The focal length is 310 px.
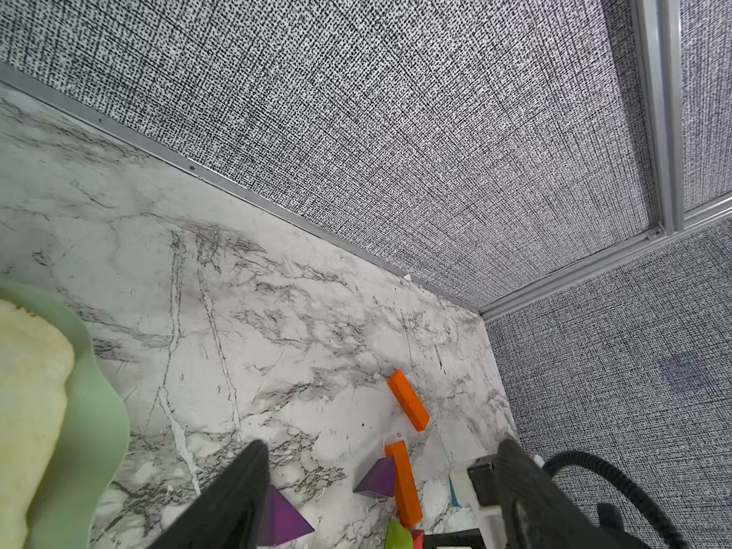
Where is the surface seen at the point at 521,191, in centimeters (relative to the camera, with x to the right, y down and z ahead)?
(27.8, -13.8, 54.1)

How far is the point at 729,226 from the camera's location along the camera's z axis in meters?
0.598

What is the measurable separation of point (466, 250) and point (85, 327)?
2.002 feet

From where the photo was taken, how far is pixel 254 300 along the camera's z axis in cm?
36.0

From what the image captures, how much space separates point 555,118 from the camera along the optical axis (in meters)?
0.434

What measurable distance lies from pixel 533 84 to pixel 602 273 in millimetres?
531

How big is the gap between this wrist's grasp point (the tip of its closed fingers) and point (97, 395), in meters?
0.190

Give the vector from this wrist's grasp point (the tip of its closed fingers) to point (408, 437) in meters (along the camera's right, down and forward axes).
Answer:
(0.061, 0.174, 0.354)

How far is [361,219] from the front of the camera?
21.19 inches

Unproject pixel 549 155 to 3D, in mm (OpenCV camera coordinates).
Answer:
(295, -178, 485)

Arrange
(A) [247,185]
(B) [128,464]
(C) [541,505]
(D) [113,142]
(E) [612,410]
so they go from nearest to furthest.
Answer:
(C) [541,505] → (B) [128,464] → (D) [113,142] → (A) [247,185] → (E) [612,410]

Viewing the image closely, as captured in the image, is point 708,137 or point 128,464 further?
point 708,137

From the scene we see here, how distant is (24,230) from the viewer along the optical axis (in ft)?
0.803

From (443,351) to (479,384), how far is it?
0.455ft

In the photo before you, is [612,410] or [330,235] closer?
[330,235]

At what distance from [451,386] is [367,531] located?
12.06 inches

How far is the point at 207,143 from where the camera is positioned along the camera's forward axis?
0.388 metres

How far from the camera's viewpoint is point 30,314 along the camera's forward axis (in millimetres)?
169

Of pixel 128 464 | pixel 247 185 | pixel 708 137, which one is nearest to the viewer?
pixel 128 464

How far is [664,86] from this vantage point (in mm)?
374

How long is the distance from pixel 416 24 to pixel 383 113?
0.095 m

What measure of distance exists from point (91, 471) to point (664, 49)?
621 mm

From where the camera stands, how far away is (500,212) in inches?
22.73

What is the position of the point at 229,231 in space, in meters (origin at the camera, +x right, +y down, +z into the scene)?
(-0.163, -0.048, 0.376)

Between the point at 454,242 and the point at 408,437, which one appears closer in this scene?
the point at 408,437

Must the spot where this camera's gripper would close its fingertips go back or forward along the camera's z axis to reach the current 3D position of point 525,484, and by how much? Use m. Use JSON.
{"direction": "back", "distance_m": 0.023}

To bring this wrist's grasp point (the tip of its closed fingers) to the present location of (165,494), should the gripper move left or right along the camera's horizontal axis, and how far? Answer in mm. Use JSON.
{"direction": "left", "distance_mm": 156}
